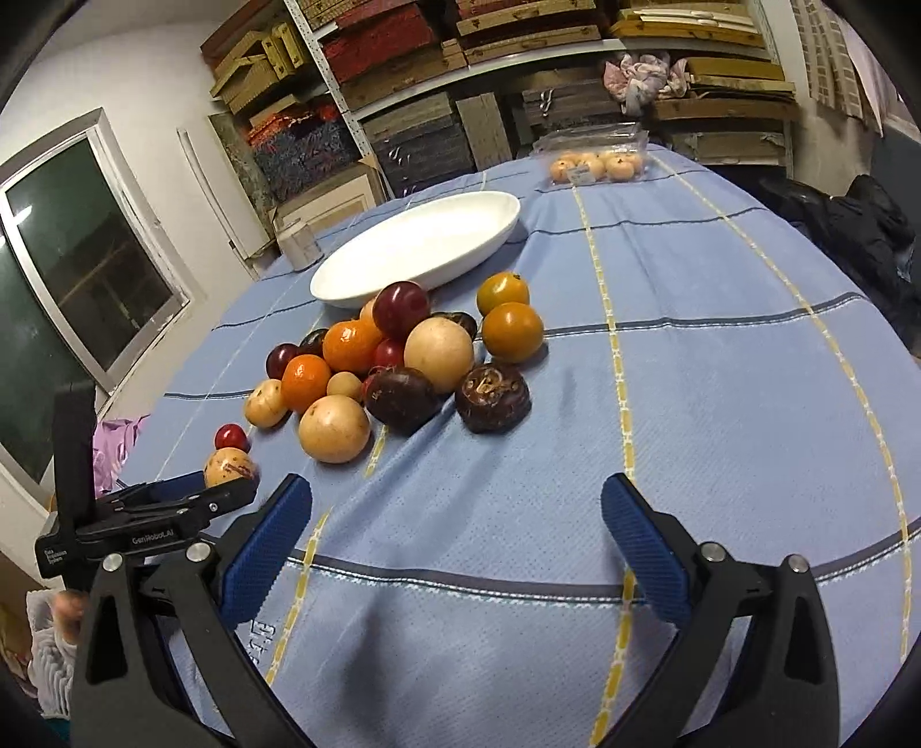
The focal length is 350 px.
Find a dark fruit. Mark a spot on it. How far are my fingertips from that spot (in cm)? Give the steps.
Where the fingertips would meet: pixel (457, 476), depth ≈ 12.9 cm
Dark fruit: pixel (490, 398), depth ≈ 18.6 cm
Forward = object depth - fingertip depth = 18.6 - 12.9 = 5.7 cm
Right of the fingertips ≈ 1.8 cm
Down from the fingertips ≈ -2.6 cm
Total distance = sqrt(forward^2 + right^2 + down^2) = sqrt(5.7^2 + 1.8^2 + (-2.6)^2) = 6.5 cm
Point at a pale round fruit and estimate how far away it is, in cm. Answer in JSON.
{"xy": [334, 430], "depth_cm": 20.0}
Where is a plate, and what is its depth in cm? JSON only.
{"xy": [439, 240], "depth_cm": 42.2}
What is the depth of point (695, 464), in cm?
13.5
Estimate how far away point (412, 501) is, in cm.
17.9
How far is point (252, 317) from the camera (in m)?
0.518
